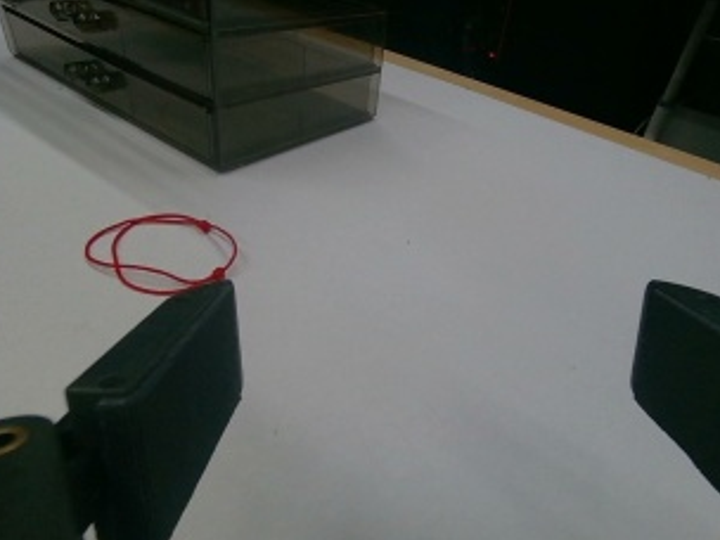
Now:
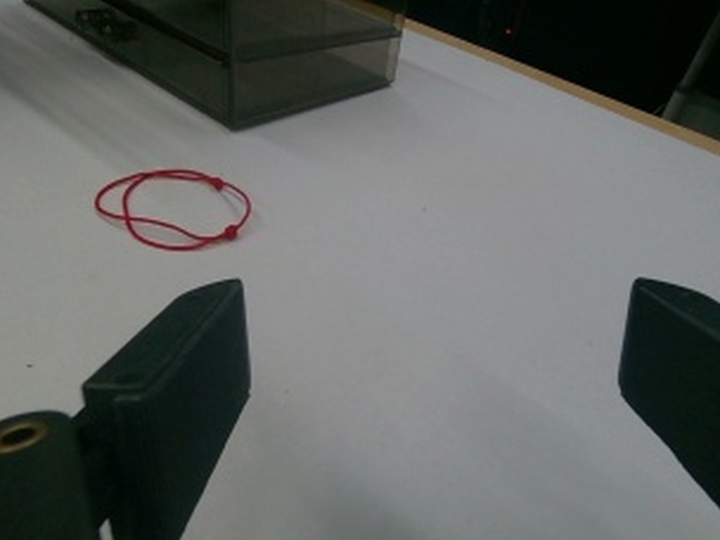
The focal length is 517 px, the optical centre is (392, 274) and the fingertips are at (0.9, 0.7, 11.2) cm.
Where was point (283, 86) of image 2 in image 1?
[267, 127]
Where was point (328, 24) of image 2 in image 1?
[308, 64]
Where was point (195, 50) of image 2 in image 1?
[180, 98]
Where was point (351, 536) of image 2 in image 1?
out of view
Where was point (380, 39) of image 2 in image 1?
[360, 76]
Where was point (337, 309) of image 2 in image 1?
[325, 343]
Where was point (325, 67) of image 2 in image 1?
[308, 105]
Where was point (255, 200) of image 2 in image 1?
[241, 241]
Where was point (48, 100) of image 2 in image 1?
[39, 151]
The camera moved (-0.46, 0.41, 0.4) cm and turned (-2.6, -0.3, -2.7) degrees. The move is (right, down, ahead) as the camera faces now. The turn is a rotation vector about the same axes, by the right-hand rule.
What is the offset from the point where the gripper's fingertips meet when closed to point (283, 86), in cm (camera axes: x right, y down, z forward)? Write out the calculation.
Match in image 1: (267, 127)
Lens distortion: small
With the camera's turn undone = (267, 127) rotated by (2.6, 0.3, 2.7) degrees = (276, 96)
Disparity in y = 96 - 86 = 10 px
Pixels from centre = 96 - 274 = -178 px
Depth = (focal length · move down - pixels from centre · move ahead) / disparity = (517 · 0.41 - (-178) · 0.4) / 10 = (211.97 - (-71.2)) / 10 = 283.17 / 10 = 28.3 cm
Right of the camera = (x - centre x) · depth / focal length = (283 - 392) · 28.3 / 517 = -6.0 cm
Down from the camera = (y - centre y) · depth / focal length = (86 - 274) · 28.3 / 517 = -10.3 cm
From the fingertips = (right, down, depth) - fingertips = (-6.0, -10.3, 28.3) - (0.9, 0.7, 11.2) = (-6.9, -11.0, 17.1) cm
Between the fingers? no
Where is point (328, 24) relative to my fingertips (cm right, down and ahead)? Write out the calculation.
Match in image 1: (308, 64)
Lens distortion: small
With the camera's turn undone = (308, 64) rotated by (2.6, 0.3, 2.7) degrees = (320, 33)
Disparity in y = 33 - 24 = 9 px, too small to triangulate
Depth ≈ 27.8 cm
Right of the camera = (x - centre x) · depth / focal length = (328 - 392) · 27.8 / 517 = -3.4 cm
Down from the camera = (y - centre y) · depth / focal length = (24 - 274) · 27.8 / 517 = -13.4 cm
From the fingertips = (right, down, depth) - fingertips = (-3.4, -13.4, 27.8) - (0.9, 0.7, 11.2) = (-4.3, -14.1, 16.6) cm
Between the fingers? no
